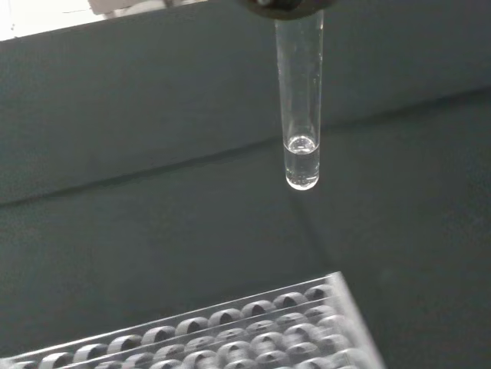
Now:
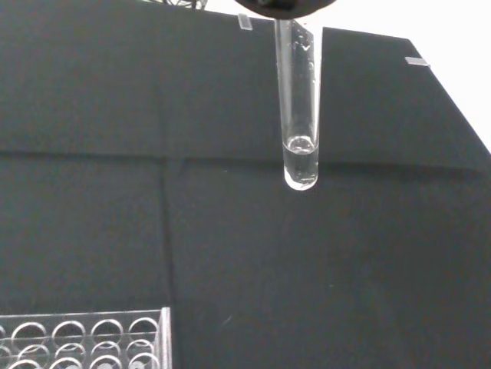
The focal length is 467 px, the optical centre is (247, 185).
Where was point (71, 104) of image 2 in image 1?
[183, 115]
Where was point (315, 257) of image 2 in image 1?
[461, 193]
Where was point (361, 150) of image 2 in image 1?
[474, 72]
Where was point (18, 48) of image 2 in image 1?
[122, 79]
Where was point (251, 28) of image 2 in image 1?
out of view
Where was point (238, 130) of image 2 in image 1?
[340, 91]
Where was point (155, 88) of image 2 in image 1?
[249, 77]
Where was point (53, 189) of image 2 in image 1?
[195, 194]
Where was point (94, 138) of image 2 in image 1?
[213, 140]
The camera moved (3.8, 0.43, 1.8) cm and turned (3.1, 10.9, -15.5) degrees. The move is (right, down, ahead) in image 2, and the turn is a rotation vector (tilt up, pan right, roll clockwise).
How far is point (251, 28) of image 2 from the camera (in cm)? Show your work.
In image 1: out of view, so can't triangulate
Depth by eye ≈ 77.8 cm
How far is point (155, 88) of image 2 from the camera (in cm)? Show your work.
In image 1: (249, 77)
Lens distortion: small
With the camera's turn undone = (249, 77) rotated by (-3.1, -10.9, 15.5) degrees = (186, 94)
Disparity in x = 186 − 155 = 31 px
Pixels from centre = 186 − 247 = -61 px
Depth = (focal length × move right − pixels from centre × move ahead) ÷ disparity = (467 × 3.8 − (-61) × 1.8) ÷ 31 = (1774.6 − (-109.8)) ÷ 31 = 1884.4 ÷ 31 = 60.8 cm
